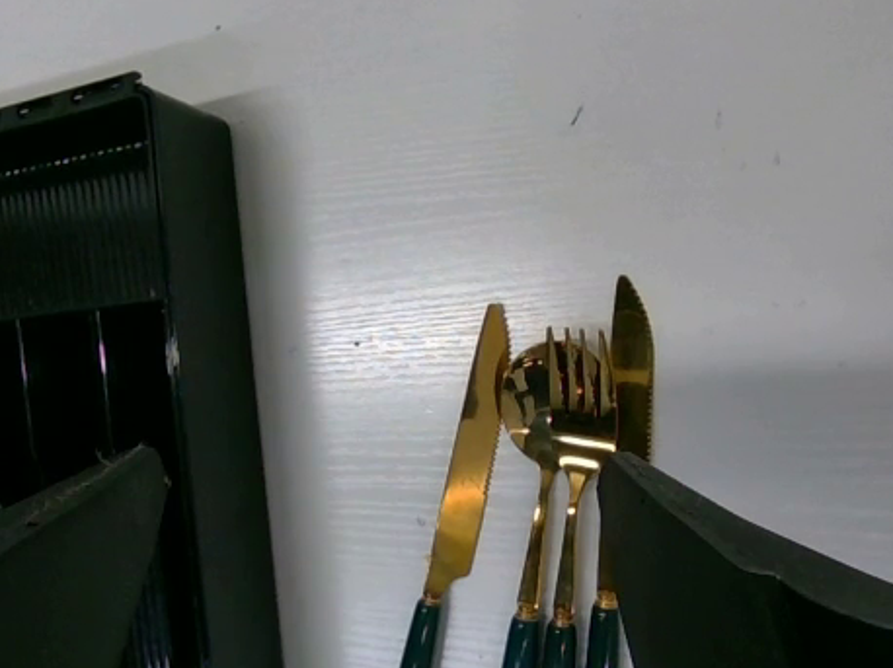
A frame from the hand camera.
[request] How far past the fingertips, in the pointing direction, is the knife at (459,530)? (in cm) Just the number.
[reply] 5.9
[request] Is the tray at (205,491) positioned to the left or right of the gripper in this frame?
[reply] left
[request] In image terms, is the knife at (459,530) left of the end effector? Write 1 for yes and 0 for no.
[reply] 0
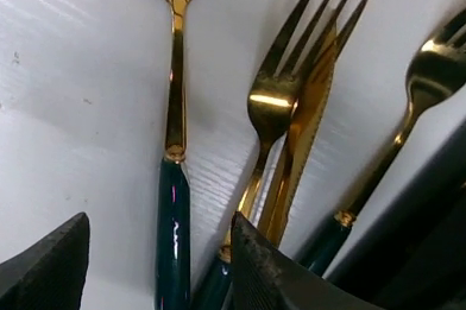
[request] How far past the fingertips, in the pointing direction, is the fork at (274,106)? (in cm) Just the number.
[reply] 4.1
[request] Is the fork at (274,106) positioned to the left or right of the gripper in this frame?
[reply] right
